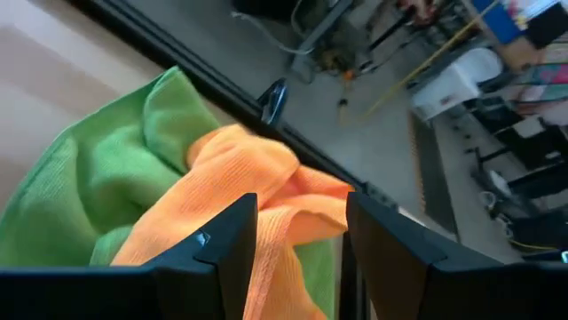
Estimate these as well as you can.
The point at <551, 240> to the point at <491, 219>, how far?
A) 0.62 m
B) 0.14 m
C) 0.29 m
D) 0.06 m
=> A)
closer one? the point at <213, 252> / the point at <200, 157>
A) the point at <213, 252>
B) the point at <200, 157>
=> A)
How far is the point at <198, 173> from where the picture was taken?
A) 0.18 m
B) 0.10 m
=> A)
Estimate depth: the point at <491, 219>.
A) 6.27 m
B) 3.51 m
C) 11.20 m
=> B)
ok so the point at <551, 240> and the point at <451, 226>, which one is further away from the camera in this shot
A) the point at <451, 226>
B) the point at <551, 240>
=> B)
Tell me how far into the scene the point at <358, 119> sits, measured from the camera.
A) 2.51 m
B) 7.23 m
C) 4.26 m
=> A)
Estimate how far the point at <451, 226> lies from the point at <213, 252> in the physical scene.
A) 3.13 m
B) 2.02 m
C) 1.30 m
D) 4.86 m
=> A)
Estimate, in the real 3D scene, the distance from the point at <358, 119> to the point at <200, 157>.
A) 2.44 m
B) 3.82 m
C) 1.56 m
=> A)
